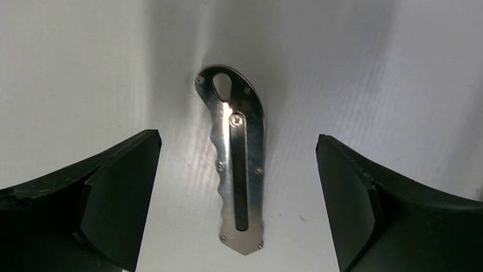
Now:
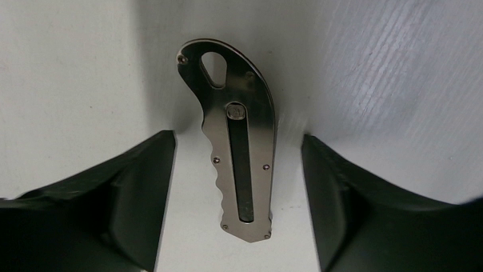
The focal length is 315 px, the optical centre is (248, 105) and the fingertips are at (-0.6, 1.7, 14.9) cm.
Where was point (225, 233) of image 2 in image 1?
[222, 245]
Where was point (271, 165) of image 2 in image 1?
[263, 171]
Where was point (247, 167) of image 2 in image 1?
[243, 173]
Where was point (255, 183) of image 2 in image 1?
[250, 189]
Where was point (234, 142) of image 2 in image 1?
[234, 148]
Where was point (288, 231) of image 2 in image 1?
[278, 240]
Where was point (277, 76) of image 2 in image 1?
[265, 94]
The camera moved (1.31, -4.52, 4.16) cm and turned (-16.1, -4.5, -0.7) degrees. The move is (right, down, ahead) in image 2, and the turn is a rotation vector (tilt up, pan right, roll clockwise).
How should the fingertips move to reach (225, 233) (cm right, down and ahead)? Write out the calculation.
In image 1: (222, 245)
Lens distortion: small
With the camera's turn undone = (222, 245) rotated by (16.1, 4.5, 0.7) degrees = (247, 148)
Disparity in y = 148 - 233 = -85 px
Pixels from centre = 148 - 105 = 43 px
Depth = (focal length * move down - pixels from centre * move ahead) / disparity = (315 * (-4.52) - 43 * 4.16) / (-85) = (-1423.8 - 178.88) / (-85) = -1602.68 / (-85) = 18.9 cm
Right of the camera = (x - centre x) * depth / focal length = (225 - 248) * 18.9 / 315 = -1.4 cm
Down from the camera = (y - centre y) * depth / focal length = (233 - 105) * 18.9 / 315 = 7.7 cm
From the fingertips = (right, down, depth) - fingertips = (-1.4, 7.7, 18.9) - (-0.6, 1.7, 14.9) = (-0.8, 6.0, 4.0) cm
Would the fingertips close on that exact spot? no
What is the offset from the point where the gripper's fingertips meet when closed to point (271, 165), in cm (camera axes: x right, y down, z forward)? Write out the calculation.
In image 1: (263, 171)
Lens distortion: small
With the camera's turn undone = (263, 171) rotated by (16.1, 4.5, 0.7) degrees = (287, 82)
Disparity in y = 82 - 165 = -83 px
Pixels from centre = 82 - 105 = -23 px
Depth = (focal length * move down - pixels from centre * move ahead) / disparity = (315 * (-4.52) - (-23) * 4.16) / (-83) = (-1423.8 - (-95.68)) / (-83) = -1328.12 / (-83) = 16.0 cm
Right of the camera = (x - centre x) * depth / focal length = (271 - 248) * 16.0 / 315 = 1.2 cm
Down from the camera = (y - centre y) * depth / focal length = (165 - 105) * 16.0 / 315 = 3.0 cm
From the fingertips = (right, down, depth) - fingertips = (1.2, 3.0, 16.0) - (-0.6, 1.7, 14.9) = (1.8, 1.3, 1.1) cm
Would the fingertips close on that exact spot? maybe
